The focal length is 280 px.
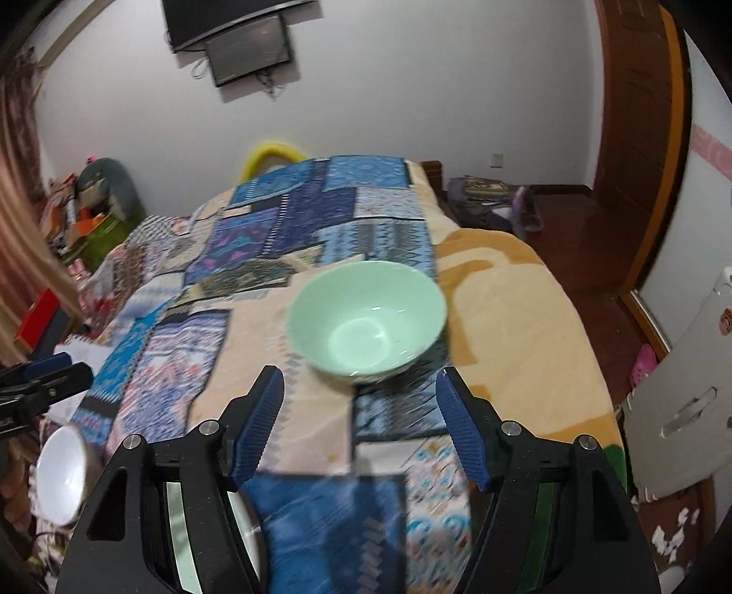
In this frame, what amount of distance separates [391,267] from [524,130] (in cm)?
161.0

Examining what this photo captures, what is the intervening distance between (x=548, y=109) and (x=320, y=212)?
5.313ft

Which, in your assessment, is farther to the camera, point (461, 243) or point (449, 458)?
point (461, 243)

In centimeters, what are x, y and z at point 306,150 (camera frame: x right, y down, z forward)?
(-25.7, -77.3, 126.1)

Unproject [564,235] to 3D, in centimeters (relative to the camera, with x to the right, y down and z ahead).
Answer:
(113.6, -37.5, 121.6)

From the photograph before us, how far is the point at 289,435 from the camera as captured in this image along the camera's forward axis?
20.3cm

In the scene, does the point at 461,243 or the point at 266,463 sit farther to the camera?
the point at 461,243

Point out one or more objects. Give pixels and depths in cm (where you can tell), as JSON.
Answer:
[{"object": "patchwork bedspread", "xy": [320, 214], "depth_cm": 52.0}, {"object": "white bowl", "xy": [62, 475]}, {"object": "wooden door", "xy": [641, 136]}, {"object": "pale green bowl", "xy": [368, 320], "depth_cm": 29.2}]

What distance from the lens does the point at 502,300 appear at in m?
0.241

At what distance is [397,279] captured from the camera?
27.8 cm

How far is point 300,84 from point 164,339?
127.0cm

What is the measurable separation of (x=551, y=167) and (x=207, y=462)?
80.63 inches

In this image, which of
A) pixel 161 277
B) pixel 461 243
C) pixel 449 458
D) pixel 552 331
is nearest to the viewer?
pixel 449 458

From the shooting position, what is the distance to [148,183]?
1.206 meters

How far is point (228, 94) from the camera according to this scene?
3.214 ft

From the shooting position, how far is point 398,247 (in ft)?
1.339

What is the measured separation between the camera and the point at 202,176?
126.1 cm

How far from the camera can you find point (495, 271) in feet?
0.848
